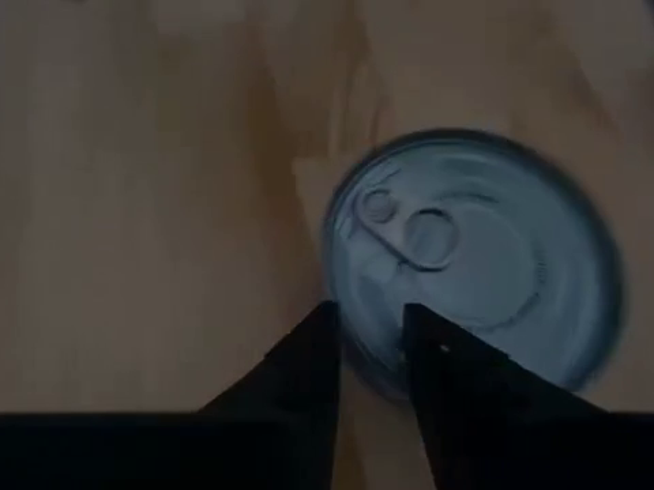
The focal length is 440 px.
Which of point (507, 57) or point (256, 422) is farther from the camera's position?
point (507, 57)

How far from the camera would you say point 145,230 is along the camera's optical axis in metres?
0.16

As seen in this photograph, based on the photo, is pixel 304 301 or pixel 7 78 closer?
pixel 304 301

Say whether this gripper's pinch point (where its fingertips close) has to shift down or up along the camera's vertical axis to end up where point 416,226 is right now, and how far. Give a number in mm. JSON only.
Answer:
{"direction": "up", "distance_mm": 25}

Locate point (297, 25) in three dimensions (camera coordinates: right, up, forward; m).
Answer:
(-0.013, 0.101, 0.202)

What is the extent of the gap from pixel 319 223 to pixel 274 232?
0.02 meters

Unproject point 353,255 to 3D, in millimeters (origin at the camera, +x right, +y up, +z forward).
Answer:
(8, -3, 124)

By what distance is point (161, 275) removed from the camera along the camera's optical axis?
0.494ft

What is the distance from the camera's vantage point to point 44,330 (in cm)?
14.1

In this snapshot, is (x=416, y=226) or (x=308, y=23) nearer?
(x=416, y=226)

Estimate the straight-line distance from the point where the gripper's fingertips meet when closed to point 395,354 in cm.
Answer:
1.0

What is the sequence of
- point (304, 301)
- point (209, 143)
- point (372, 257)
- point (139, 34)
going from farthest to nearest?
point (139, 34), point (209, 143), point (304, 301), point (372, 257)

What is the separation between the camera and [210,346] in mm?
142

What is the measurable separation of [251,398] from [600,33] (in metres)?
0.24

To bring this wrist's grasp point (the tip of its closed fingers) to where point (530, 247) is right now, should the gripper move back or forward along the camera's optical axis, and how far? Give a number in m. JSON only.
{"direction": "forward", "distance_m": 0.021}

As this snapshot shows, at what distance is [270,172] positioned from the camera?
17.0 centimetres

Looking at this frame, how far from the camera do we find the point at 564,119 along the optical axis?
190 mm

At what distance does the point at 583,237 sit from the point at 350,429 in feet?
0.30

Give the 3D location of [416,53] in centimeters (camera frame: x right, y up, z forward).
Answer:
(4.1, 8.7, 20.0)

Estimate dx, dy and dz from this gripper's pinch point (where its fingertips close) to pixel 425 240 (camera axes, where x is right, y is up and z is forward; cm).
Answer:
(1.7, 2.1, 2.0)

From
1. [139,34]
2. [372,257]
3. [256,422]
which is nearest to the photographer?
[256,422]

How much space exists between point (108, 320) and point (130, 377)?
0.067 ft

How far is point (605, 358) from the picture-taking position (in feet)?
0.39

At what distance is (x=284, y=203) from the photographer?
0.17 m

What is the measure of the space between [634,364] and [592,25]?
16.7cm

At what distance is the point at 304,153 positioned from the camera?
0.572ft

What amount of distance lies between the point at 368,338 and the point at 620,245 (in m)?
0.12
